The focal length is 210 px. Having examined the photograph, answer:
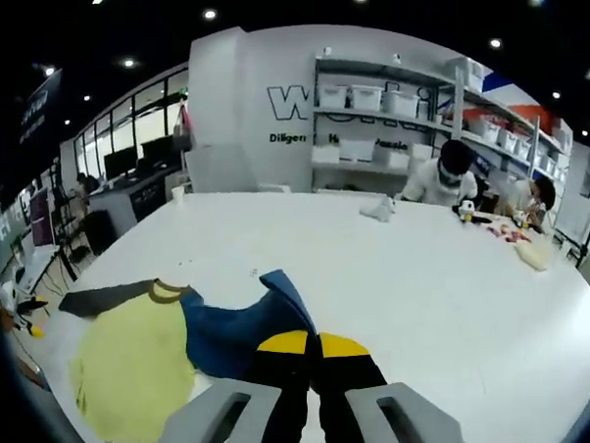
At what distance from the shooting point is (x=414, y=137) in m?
2.16

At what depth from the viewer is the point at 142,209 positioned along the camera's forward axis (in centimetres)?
188.4

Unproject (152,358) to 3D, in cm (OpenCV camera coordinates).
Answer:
(-27.6, 24.6, 25.6)

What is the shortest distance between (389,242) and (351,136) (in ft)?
6.80

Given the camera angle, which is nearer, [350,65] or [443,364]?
[443,364]

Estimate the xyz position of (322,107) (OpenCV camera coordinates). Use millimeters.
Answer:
(241, -1069, 1714)

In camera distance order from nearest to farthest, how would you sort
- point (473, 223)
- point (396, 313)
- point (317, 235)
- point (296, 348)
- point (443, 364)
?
point (296, 348), point (443, 364), point (396, 313), point (317, 235), point (473, 223)

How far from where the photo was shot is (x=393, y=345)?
0.29 metres

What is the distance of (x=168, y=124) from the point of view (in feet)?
9.85

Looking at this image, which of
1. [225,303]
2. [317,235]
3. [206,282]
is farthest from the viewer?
[317,235]

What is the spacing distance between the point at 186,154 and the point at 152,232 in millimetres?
633

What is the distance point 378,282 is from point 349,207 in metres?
0.45

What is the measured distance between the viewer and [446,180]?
103.4 centimetres

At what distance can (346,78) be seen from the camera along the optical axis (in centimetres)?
200.2

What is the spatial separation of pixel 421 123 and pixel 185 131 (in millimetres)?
2672

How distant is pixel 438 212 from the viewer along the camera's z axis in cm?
82.0

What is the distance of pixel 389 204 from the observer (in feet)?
2.50

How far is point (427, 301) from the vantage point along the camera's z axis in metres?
0.37

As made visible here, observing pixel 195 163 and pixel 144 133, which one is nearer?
pixel 195 163

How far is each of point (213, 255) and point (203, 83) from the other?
2.58 m

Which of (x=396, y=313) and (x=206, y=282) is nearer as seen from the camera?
(x=396, y=313)

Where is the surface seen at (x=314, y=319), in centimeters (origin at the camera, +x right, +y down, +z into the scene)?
(3.5, 18.7, 36.2)

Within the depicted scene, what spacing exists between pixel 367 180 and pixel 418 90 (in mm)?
1447
